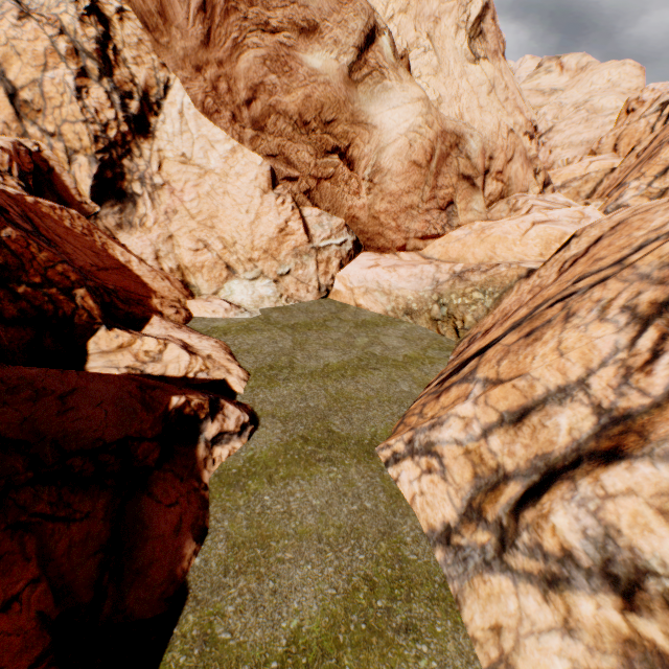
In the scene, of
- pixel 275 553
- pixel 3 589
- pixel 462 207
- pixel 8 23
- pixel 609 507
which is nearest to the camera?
pixel 609 507

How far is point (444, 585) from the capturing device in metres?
5.27

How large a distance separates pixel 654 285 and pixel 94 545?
8.93 m

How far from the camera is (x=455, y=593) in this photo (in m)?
5.15

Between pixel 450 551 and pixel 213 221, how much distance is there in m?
14.2

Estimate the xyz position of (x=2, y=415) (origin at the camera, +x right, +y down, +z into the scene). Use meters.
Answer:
(-5.34, 1.30, 5.39)

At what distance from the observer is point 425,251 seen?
59.4ft

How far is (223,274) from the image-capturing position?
14.0 m

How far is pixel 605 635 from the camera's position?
362cm

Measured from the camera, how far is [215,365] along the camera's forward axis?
30.6 ft

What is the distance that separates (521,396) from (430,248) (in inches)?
545

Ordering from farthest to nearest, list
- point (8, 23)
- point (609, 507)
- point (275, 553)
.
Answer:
point (8, 23)
point (275, 553)
point (609, 507)

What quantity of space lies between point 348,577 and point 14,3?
20694 millimetres

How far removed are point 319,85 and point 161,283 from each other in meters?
10.8

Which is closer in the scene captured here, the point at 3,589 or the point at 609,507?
the point at 609,507

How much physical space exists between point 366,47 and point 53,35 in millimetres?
12063

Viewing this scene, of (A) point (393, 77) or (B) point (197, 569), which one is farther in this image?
(A) point (393, 77)

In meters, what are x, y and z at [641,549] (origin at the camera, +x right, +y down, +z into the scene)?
(3.10, 2.17, 3.38)

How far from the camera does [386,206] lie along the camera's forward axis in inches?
647

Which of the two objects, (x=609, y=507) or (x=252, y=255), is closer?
(x=609, y=507)

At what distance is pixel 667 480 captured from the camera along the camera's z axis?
11.1ft

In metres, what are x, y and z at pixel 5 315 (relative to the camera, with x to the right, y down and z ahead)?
(-7.01, -0.41, 7.13)

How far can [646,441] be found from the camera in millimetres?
3693
